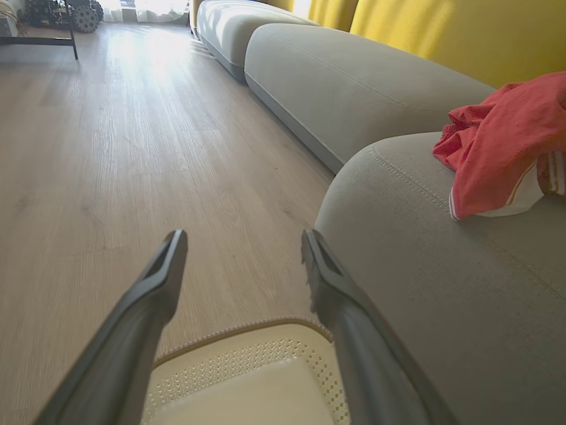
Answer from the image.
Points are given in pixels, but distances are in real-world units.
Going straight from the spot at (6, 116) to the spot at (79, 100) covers 304 millimeters.
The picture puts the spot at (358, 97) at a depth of 840 millimeters.
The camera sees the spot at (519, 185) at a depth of 363 millimeters.
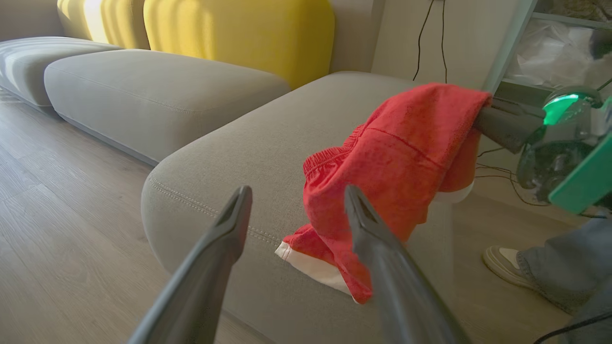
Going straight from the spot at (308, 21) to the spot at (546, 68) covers 1000 millimeters.
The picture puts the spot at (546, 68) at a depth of 898 millimeters.
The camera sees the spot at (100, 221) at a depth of 739 millimeters.
